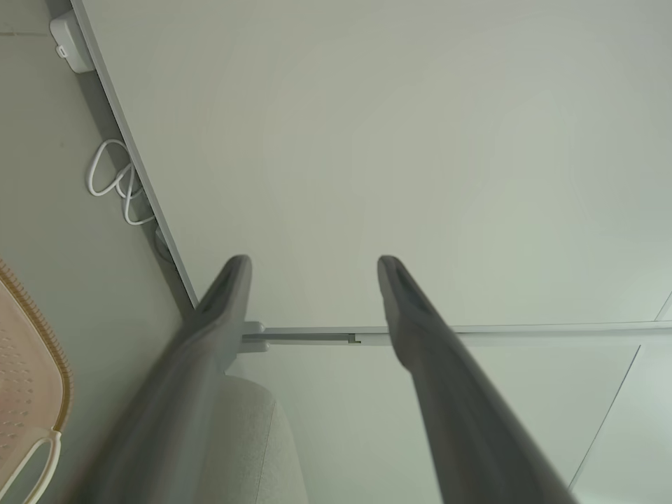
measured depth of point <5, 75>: 0.481 m
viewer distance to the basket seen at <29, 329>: 0.377 m
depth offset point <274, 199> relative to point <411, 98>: 0.127 m
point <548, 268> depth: 0.791 m
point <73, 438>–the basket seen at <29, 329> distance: 0.345 m
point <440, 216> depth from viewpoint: 0.732 m
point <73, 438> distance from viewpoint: 0.591 m
